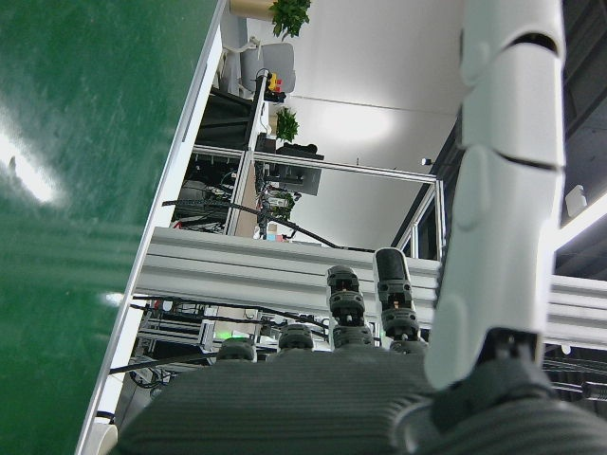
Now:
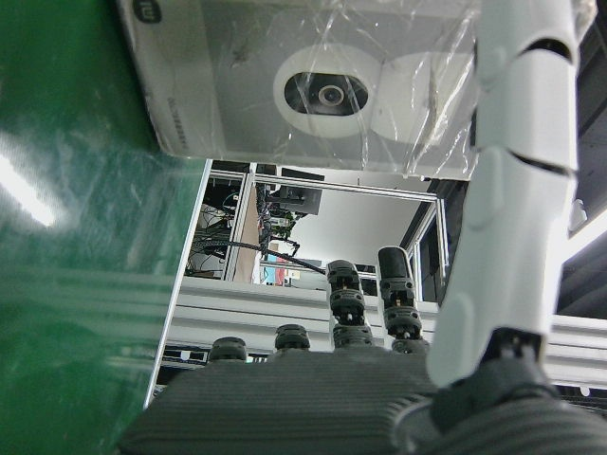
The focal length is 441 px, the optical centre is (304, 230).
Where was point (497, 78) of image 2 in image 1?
moved
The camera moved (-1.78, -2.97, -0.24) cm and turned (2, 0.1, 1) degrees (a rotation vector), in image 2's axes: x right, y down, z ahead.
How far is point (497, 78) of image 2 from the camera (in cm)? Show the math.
Match in image 1: it moved, so can't triangulate
Estimated depth: about 9.6 cm
